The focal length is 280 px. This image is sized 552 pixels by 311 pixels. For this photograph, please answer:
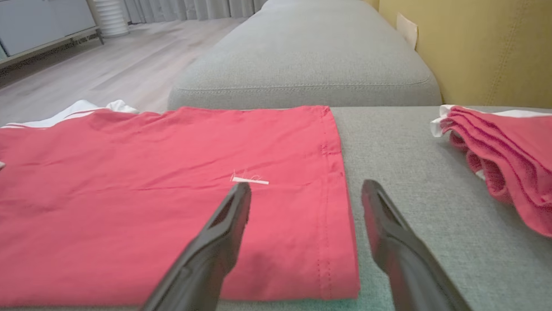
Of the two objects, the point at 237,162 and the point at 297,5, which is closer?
the point at 237,162

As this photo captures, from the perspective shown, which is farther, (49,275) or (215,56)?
(215,56)

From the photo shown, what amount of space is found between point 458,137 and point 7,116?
1996 millimetres

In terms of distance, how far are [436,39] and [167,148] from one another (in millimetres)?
600

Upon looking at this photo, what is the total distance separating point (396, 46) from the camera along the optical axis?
605mm

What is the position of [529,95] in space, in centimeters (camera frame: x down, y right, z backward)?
(-9.3, 39.0, -38.4)

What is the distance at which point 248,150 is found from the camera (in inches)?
9.78

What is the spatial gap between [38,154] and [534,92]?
2.091 feet

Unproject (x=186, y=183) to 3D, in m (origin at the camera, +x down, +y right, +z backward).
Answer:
(0.021, -0.067, -0.213)

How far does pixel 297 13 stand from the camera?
97.1 cm

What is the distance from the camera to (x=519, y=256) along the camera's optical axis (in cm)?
13.7

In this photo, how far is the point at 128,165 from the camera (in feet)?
0.80

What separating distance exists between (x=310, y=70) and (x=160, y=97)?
3.806 ft

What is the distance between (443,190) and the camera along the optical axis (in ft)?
0.61

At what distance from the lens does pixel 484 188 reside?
0.18 m

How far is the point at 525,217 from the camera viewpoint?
0.14m

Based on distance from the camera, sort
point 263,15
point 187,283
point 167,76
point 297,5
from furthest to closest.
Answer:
point 167,76 > point 297,5 > point 263,15 > point 187,283

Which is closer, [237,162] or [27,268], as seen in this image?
[27,268]

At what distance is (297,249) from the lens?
5.62 inches

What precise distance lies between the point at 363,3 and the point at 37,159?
128.3 centimetres

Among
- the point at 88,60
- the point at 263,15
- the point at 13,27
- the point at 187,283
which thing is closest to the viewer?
the point at 187,283

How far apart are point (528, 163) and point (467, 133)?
0.167ft

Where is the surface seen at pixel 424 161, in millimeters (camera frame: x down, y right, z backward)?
(4, 122, -216)
